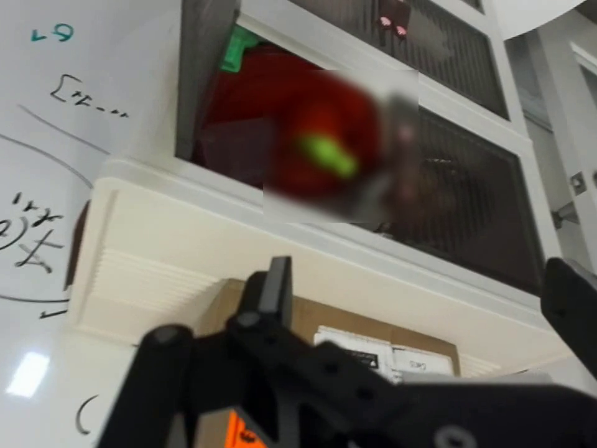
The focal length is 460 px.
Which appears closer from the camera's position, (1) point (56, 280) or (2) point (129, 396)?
(2) point (129, 396)

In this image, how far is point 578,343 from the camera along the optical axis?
133 millimetres

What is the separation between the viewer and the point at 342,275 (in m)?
0.385

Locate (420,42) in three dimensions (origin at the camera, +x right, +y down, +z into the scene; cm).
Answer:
(16.9, -25.1, 62.3)

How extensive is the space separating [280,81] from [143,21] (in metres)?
0.484

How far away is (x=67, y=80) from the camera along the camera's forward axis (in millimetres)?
733

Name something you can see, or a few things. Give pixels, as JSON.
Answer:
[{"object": "door", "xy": [199, 81]}]

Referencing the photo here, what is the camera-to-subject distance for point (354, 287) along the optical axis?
39.9cm

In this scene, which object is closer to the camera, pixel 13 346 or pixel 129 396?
pixel 129 396

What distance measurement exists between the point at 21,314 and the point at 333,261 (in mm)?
401

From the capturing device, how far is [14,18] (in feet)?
2.460

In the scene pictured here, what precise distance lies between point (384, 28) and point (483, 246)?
31.4 cm

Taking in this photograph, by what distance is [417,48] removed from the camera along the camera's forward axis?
0.610 meters

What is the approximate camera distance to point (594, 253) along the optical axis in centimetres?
94.2

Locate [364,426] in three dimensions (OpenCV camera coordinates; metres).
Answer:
(0.011, 0.034, 0.077)

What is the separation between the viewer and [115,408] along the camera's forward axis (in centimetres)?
8.9

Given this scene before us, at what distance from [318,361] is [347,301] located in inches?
12.90

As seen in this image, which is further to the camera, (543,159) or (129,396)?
(543,159)
